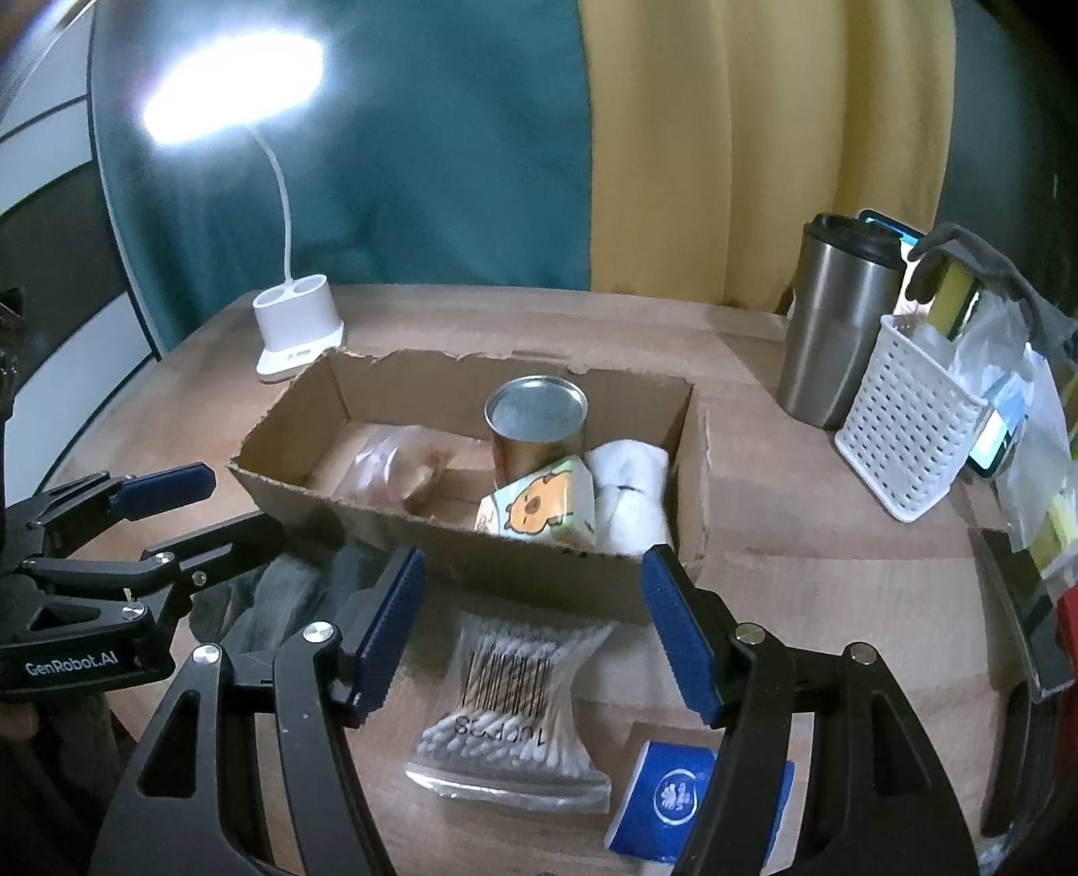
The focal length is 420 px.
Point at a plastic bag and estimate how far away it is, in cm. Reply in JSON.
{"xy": [395, 472], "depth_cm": 22.0}
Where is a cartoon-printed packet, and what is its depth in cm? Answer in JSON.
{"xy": [552, 503], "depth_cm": 18.8}
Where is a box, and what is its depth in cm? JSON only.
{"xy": [297, 454], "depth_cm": 25.8}
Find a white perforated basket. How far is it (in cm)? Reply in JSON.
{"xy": [884, 445], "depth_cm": 21.7}
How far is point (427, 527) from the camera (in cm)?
16.3
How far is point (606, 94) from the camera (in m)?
0.30
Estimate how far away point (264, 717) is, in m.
0.15
